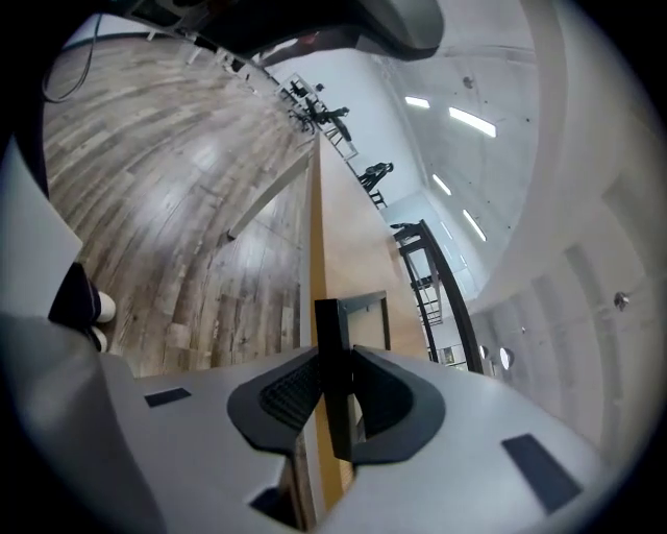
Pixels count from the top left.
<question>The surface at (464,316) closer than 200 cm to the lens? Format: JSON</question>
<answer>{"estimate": true}</answer>
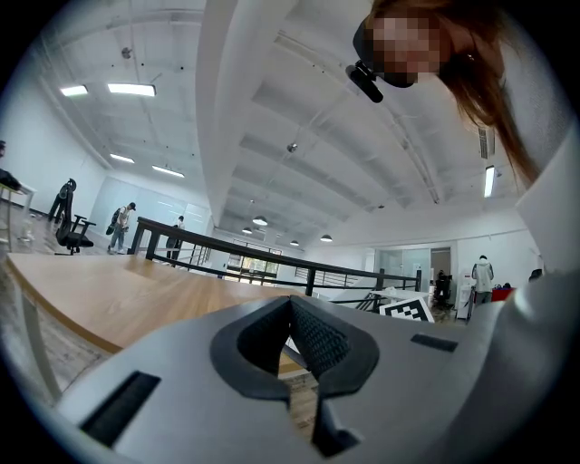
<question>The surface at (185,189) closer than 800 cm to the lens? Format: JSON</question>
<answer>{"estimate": true}</answer>
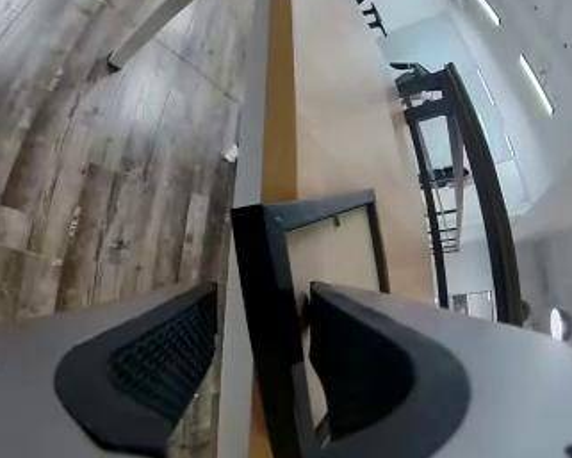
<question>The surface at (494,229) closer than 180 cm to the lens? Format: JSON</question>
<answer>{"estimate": true}</answer>
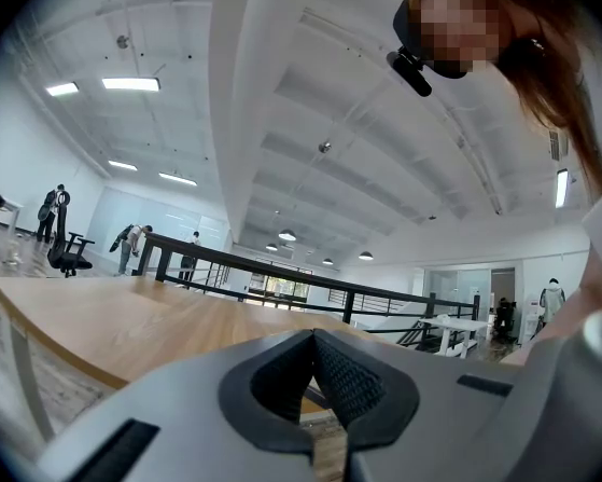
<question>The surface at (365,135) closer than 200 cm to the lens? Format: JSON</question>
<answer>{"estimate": false}</answer>
